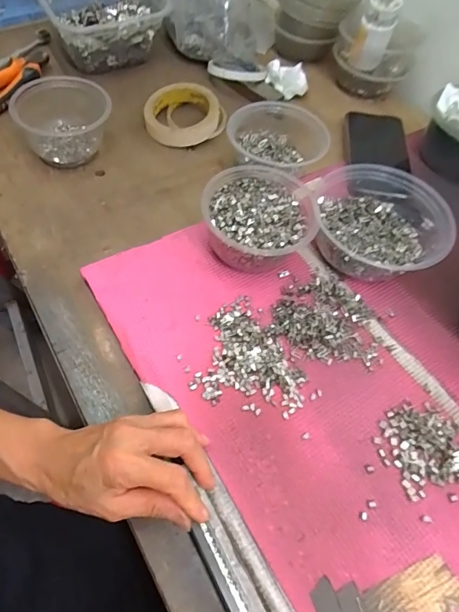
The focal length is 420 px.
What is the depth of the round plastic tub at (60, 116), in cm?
52.2
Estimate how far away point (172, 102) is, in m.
0.558
